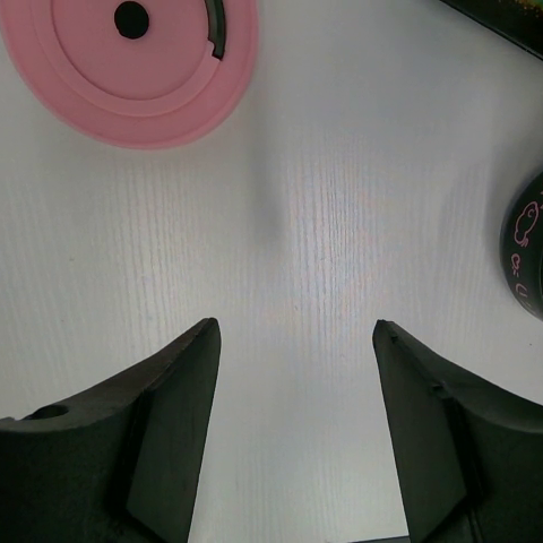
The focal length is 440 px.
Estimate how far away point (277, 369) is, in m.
0.292
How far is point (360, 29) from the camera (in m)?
0.242
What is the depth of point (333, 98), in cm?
25.0
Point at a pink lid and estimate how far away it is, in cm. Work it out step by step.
Position in the image: (147, 74)
Edges: (20, 74), (251, 74)
Span in the image = 251 - 20 = 231 px
Real span ≈ 11.2 cm
Depth = focal length × real span / span in the image = 440 × 11.2 / 231 = 21.3 cm
